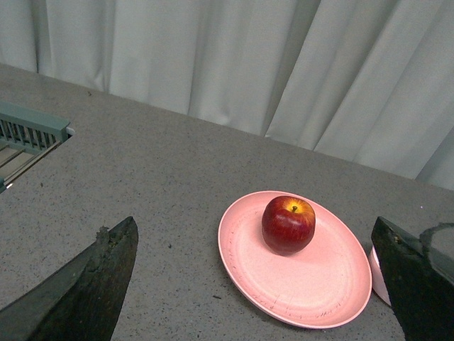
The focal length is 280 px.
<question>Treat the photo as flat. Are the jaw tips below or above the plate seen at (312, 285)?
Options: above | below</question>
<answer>above</answer>
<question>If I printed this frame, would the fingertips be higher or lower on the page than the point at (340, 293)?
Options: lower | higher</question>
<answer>higher</answer>
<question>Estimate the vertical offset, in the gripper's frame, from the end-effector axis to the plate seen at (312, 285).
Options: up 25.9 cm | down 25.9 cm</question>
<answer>down 25.9 cm</answer>
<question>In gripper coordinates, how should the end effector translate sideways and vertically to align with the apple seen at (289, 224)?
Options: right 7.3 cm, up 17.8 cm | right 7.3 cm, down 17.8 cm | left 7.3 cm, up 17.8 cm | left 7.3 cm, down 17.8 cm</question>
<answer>right 7.3 cm, down 17.8 cm</answer>
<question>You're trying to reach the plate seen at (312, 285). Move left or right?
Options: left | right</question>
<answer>right</answer>
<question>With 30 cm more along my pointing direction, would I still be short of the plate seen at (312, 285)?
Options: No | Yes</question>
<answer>No</answer>
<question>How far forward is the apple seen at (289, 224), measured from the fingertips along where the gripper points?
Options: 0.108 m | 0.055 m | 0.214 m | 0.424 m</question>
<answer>0.214 m</answer>
